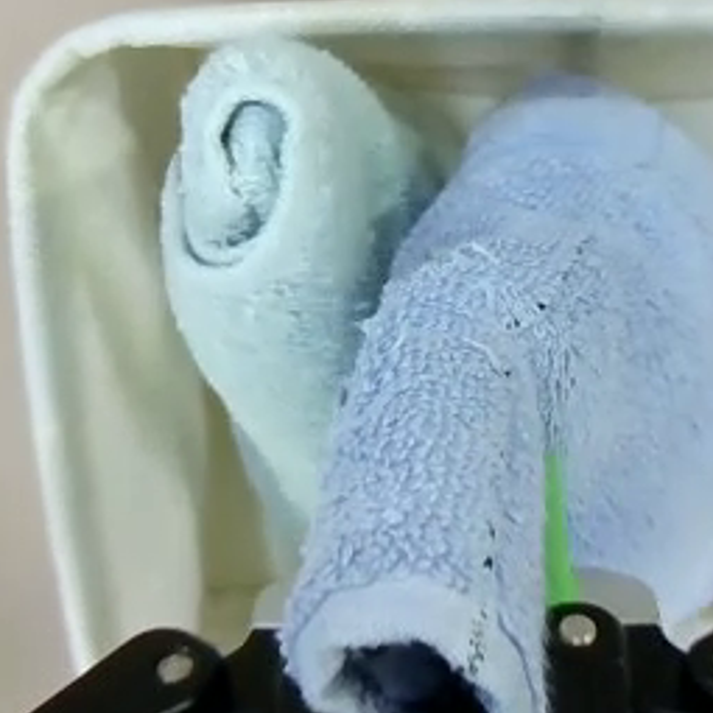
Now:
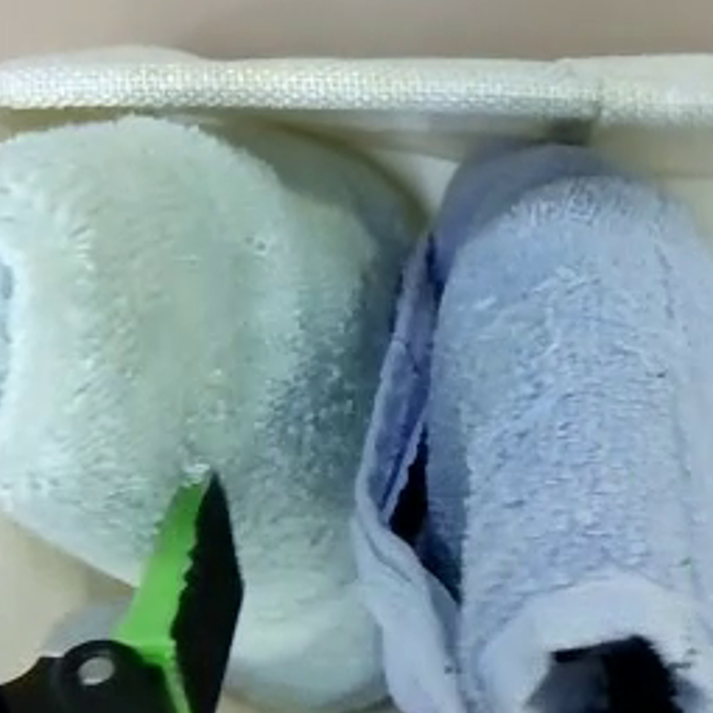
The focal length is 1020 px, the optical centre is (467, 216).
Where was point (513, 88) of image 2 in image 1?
[533, 8]
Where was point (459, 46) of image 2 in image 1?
out of view
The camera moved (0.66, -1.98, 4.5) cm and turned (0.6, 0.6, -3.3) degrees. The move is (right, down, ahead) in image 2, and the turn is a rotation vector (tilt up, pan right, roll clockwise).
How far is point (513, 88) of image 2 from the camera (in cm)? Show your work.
Match in image 1: (533, 8)
Lens distortion: small
Without the rotation = (533, 8) rotated by (-0.6, -0.6, 3.3) degrees = (534, 23)
Disparity in y = 23 - 88 = -65 px
Pixels from centre = 23 - 216 = -193 px
Depth = (focal length · move down - pixels from centre · move ahead) / disparity = (1020 · (-1.98) - (-193) · 4.5) / (-65) = (-2019.6 - (-868.5)) / (-65) = -1151.1 / (-65) = 17.7 cm
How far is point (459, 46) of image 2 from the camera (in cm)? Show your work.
Match in image 1: out of view, so can't triangulate
Estimated depth ≈ 29.9 cm
